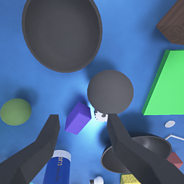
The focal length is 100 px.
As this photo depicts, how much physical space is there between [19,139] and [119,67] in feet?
0.797

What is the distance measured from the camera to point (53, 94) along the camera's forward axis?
0.525 ft

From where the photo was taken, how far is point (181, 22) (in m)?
0.099

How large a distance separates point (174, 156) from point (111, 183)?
0.735ft

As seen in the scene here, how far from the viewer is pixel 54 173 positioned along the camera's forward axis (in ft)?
0.652

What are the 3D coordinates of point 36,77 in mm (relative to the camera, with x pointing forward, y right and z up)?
(143, -81, 20)

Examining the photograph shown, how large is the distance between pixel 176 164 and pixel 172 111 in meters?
0.159

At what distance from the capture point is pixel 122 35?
0.426 feet

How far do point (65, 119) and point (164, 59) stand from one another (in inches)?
7.03

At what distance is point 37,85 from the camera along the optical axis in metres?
0.149

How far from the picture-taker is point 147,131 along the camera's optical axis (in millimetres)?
232

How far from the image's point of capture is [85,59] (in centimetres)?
12.6

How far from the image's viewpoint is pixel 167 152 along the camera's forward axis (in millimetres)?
225

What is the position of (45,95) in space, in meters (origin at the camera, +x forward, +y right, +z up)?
(0.159, -0.075, -0.005)

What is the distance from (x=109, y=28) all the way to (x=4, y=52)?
0.439ft

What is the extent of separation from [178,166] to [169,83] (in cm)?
23.3

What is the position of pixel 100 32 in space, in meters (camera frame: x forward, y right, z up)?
(0.110, 0.009, 0.062)

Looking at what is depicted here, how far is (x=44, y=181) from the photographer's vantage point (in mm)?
192
